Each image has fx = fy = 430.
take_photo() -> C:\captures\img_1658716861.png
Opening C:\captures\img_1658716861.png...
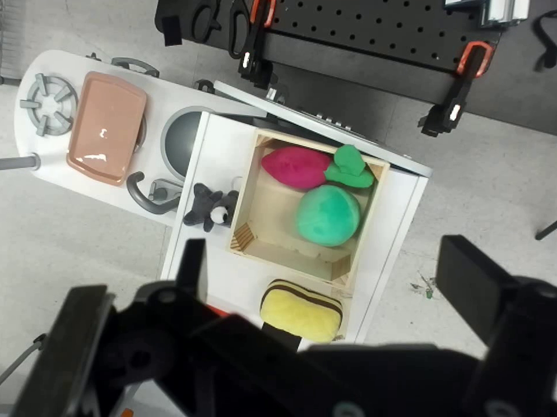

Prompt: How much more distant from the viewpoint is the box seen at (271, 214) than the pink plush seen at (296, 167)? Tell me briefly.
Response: by 72 millimeters

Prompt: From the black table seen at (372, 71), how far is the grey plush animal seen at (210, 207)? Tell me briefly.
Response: About 281 millimeters apart.

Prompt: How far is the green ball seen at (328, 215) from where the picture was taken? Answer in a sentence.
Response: Its depth is about 417 millimeters.

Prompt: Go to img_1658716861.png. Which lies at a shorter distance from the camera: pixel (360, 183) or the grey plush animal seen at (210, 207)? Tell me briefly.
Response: Pixel (360, 183), I think.

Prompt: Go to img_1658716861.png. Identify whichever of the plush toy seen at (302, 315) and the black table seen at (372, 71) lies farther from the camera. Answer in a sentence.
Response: That's the black table.

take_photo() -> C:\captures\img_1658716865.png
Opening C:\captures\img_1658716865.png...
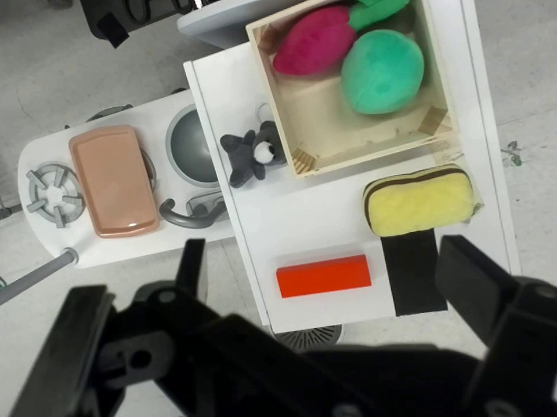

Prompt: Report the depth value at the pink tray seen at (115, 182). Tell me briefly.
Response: 852 millimeters, roughly.

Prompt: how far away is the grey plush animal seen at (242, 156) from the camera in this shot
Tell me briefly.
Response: Approximately 400 millimeters.

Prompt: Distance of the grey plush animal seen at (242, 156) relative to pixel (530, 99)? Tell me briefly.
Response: Just about 973 millimeters.

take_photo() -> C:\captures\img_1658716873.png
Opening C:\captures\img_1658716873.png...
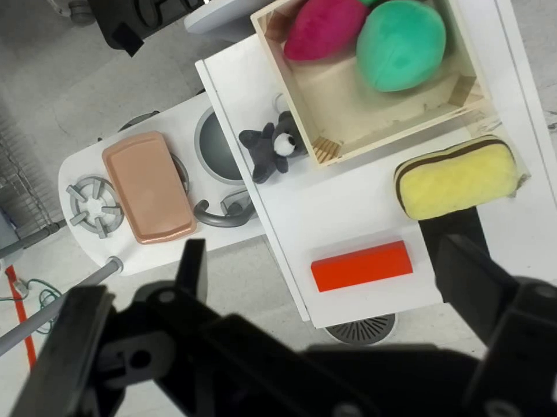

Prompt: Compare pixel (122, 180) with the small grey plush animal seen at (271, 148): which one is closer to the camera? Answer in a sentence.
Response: The closer one is the small grey plush animal seen at (271, 148).

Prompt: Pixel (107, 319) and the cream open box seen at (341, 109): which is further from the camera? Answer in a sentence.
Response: The cream open box seen at (341, 109) is more distant.

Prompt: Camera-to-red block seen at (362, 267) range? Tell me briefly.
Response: Roughly 416 millimeters.

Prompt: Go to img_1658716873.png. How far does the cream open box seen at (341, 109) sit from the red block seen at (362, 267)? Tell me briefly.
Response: Around 150 millimeters, point to point.

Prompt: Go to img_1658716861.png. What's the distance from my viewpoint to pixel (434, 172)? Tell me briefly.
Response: 1209 millimeters from the camera.

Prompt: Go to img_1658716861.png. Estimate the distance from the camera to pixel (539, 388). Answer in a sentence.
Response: I'd say 77 millimeters.

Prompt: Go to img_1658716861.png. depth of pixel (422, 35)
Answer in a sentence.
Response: It's 538 millimeters away.

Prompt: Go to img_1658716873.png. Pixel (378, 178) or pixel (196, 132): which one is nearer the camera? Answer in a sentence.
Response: The closer one is pixel (378, 178).

